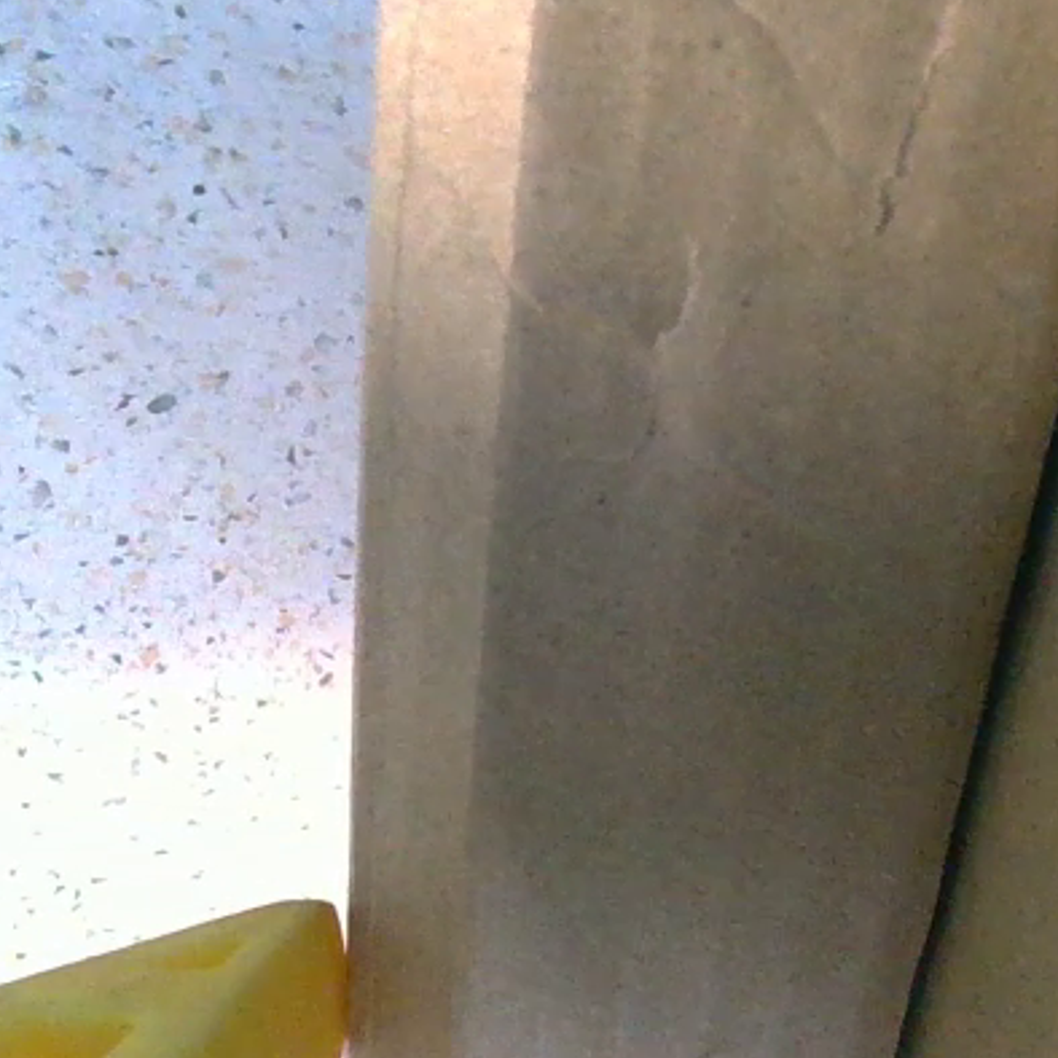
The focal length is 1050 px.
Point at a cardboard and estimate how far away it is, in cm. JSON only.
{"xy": [734, 210], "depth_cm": 5.4}
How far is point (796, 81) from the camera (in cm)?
5.2
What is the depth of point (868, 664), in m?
0.06
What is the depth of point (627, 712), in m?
0.06
